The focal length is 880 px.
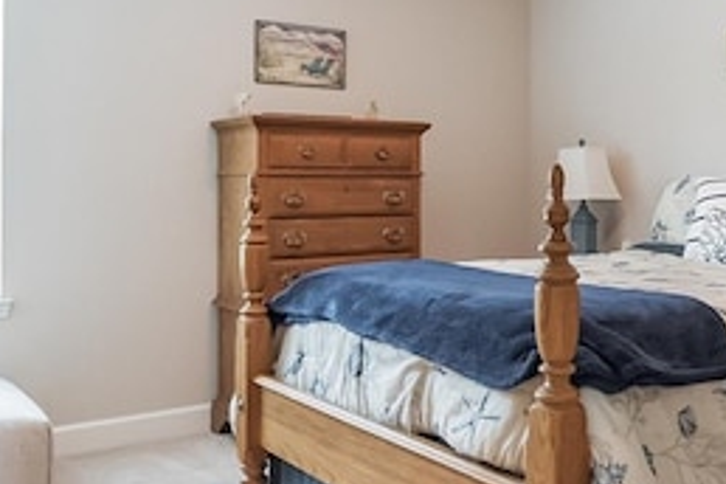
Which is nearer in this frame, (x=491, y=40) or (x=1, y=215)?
(x=1, y=215)

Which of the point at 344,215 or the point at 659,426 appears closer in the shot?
the point at 659,426

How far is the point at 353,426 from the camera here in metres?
2.44

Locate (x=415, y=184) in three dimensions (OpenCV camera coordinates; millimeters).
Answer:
(271, -285, 4303)

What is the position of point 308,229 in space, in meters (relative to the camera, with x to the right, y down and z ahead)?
(-0.22, -0.06, 4.03)

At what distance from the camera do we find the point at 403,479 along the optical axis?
223 centimetres

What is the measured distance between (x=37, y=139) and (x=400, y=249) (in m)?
1.62

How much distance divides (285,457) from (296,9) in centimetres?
242

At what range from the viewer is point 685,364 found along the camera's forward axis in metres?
1.87

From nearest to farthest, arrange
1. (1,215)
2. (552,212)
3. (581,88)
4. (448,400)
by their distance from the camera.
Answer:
1. (552,212)
2. (448,400)
3. (1,215)
4. (581,88)

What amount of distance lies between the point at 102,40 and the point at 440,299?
2.46 meters

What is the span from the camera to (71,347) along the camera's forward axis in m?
4.04

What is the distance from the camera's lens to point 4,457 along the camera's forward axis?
310 cm

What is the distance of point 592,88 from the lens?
15.4ft

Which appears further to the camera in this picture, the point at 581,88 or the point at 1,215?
the point at 581,88

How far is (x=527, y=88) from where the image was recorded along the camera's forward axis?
5149 mm

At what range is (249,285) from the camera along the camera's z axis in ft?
9.86

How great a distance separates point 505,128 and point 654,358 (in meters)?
3.40

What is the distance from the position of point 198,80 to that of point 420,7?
1.31 meters

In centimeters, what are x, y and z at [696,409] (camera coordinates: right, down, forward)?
(73, 37, 187)

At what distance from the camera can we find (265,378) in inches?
118

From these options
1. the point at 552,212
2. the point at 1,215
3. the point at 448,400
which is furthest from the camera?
the point at 1,215

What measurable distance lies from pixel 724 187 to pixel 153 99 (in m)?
2.53
